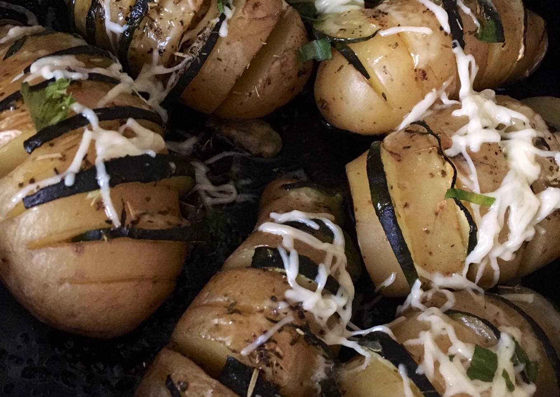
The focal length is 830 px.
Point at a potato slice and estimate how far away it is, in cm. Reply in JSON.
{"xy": [270, 73], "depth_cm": 27.0}
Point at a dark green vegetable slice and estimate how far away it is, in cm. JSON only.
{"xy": [117, 174], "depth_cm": 22.2}
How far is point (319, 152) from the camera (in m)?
0.300
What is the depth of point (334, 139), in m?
0.303
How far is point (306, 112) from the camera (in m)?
0.306
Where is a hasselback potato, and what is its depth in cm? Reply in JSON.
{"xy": [265, 306], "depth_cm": 22.9}
